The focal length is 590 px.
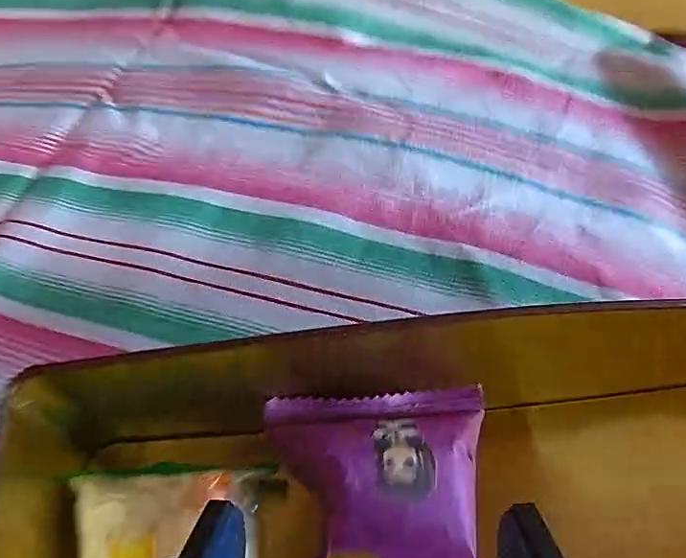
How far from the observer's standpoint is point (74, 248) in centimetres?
20.6

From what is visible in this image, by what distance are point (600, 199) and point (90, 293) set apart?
0.198 metres

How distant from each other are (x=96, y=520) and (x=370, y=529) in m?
0.070

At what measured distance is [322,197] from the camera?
0.716 ft

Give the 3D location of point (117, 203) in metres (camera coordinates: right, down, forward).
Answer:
(-0.088, -0.031, 0.218)

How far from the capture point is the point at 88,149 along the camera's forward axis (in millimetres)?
236

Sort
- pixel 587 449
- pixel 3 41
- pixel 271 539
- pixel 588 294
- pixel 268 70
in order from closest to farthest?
pixel 271 539, pixel 587 449, pixel 588 294, pixel 268 70, pixel 3 41

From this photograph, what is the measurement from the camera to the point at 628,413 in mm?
168

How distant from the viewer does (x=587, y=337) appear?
0.140 meters

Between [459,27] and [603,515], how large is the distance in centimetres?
23.4

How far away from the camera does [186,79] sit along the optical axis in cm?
25.8

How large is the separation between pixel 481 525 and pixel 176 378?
9.1 centimetres

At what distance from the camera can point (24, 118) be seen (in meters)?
0.250

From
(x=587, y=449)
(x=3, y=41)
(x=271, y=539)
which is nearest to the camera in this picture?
(x=271, y=539)

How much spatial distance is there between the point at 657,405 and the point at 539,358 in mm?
59

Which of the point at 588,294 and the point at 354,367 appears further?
the point at 588,294

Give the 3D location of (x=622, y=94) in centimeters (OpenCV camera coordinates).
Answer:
(13.7, -9.6, 26.1)

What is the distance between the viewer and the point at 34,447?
5.01 inches

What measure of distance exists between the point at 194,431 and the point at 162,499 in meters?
0.026

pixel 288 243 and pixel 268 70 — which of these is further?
pixel 268 70

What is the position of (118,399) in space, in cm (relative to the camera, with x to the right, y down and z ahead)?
(-5.6, 2.9, 13.7)

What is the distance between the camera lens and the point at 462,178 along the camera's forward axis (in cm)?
22.4

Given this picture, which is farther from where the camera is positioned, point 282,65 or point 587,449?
point 282,65
